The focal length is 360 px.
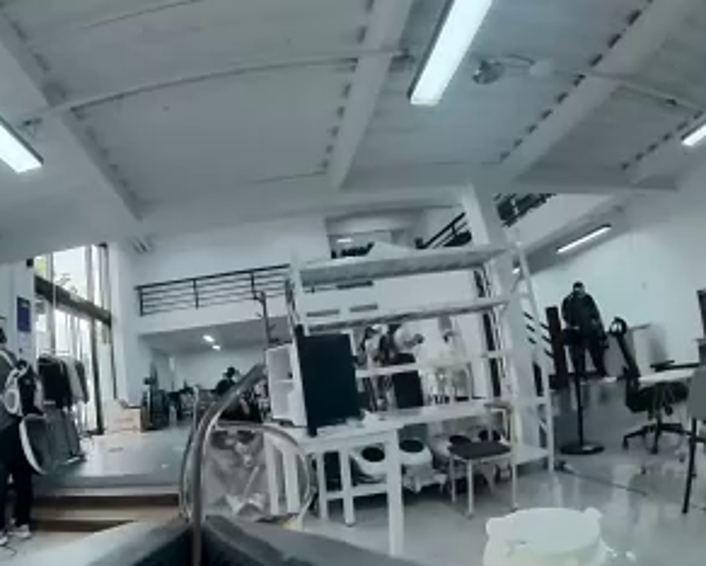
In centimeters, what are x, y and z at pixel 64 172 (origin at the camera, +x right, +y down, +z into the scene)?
(-218.1, -100.1, 227.9)

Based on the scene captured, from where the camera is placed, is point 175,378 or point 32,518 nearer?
point 32,518

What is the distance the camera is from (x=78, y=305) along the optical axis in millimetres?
3618

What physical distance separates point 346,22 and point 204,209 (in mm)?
2027

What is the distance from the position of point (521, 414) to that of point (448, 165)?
2.411m

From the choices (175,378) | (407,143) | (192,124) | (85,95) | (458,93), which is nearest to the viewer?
(85,95)

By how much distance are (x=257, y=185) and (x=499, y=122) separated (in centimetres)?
226.0

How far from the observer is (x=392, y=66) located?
2.485 metres

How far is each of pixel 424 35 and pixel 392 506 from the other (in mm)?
2654

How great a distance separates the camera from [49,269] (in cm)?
335.3

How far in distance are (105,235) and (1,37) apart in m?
2.189

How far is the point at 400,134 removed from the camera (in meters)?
3.298

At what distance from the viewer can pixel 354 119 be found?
2691 millimetres

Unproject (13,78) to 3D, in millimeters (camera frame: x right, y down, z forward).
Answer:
(-1711, -1279, 1349)

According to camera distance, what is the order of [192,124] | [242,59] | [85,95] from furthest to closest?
[192,124] > [242,59] > [85,95]

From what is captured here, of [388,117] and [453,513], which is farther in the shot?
[388,117]

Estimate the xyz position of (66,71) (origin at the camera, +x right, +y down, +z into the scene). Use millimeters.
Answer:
(-1474, -1321, 1550)

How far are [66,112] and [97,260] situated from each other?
9.461 feet

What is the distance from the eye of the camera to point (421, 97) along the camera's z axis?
229.3cm

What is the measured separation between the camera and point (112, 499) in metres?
2.116

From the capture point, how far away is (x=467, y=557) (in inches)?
65.43

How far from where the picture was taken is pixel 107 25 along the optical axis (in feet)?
4.741

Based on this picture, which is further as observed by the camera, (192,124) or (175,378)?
(175,378)
